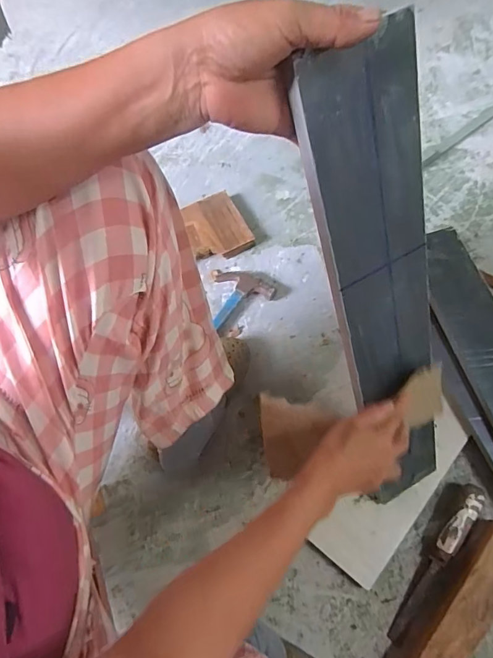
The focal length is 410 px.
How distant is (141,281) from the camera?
1.164ft

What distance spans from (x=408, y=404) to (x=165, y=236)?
1.064 ft

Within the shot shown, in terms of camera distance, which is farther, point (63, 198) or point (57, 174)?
point (63, 198)

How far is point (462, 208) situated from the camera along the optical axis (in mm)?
803

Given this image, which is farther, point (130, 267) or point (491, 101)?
point (491, 101)

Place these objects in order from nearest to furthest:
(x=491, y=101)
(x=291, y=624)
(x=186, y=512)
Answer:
(x=291, y=624), (x=186, y=512), (x=491, y=101)

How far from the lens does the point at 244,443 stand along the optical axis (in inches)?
24.96

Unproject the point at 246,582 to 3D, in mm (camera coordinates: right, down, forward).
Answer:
(0, 189, 295)

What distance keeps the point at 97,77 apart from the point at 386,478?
1.363 ft

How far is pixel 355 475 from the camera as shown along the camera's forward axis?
0.381 metres

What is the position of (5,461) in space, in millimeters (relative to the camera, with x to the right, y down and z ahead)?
(-205, 113, 355)

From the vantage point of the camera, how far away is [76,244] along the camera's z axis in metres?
0.328

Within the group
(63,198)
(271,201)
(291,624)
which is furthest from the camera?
(271,201)

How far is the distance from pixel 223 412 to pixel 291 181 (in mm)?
486

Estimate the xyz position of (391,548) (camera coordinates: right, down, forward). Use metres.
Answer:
(0.202, 0.304, 0.542)

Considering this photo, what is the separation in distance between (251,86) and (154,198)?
0.127 meters

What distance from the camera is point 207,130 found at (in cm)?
93.0

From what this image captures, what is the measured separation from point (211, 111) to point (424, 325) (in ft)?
0.870

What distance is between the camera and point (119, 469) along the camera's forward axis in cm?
63.5

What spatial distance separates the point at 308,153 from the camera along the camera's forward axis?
0.314 m

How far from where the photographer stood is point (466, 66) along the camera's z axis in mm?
976

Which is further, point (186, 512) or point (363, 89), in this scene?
point (186, 512)

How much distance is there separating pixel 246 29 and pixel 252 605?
367 millimetres
